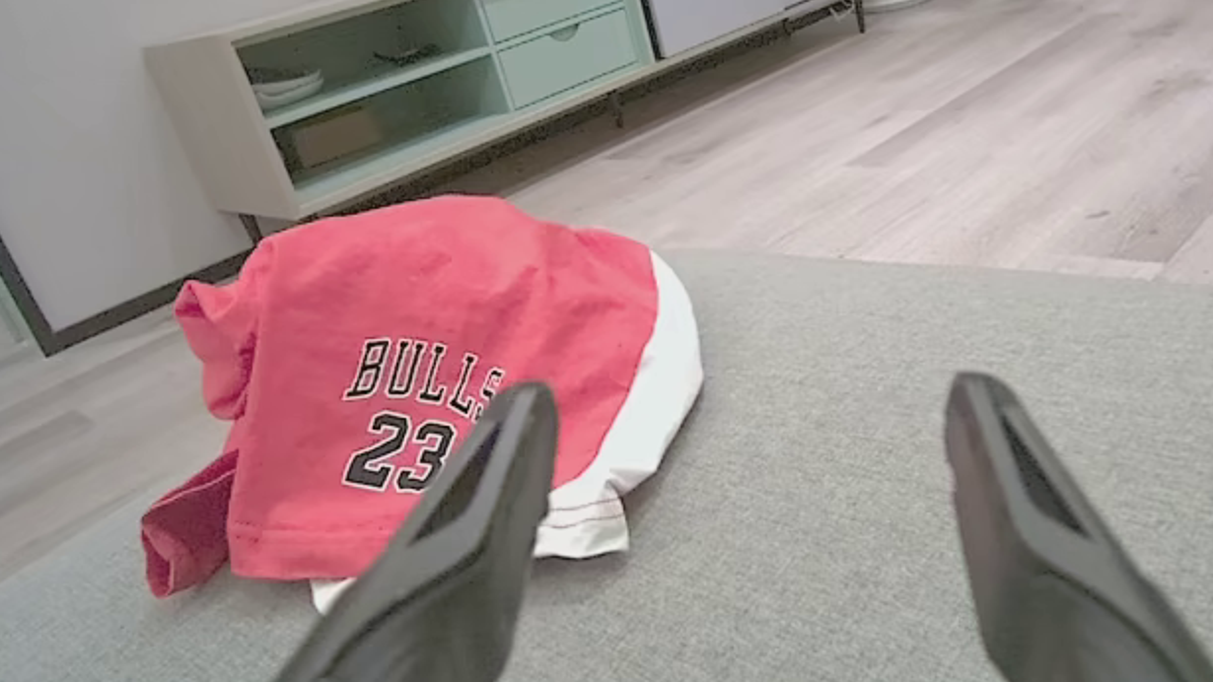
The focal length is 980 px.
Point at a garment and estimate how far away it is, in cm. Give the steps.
Position in the image: (397, 308)
Endpoints: (233, 427), (697, 344)
Size in pixels = √((697 - 233)² + (427 - 344)²) = 471 px
True size ≈ 18.1 cm
Depth = focal length · true size / size in pixels = 980 · 18.1 / 471 = 37.7 cm
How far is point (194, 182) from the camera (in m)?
2.045
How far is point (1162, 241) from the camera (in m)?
1.307
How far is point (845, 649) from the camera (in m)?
0.259
